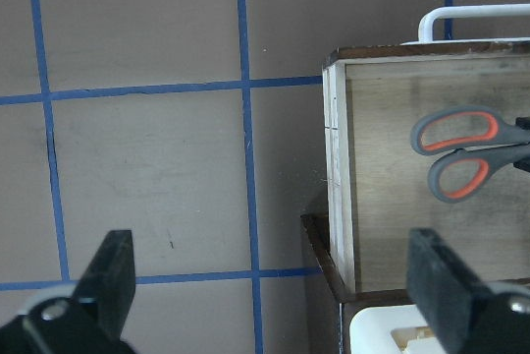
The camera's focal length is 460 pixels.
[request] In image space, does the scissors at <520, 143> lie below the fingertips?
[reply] No.
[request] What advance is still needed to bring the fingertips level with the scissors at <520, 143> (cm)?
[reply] 22.8 cm.
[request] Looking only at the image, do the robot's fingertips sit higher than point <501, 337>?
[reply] Yes.
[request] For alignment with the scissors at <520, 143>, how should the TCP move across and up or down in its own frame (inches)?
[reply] 8.6 in to the right, 1.0 in down.
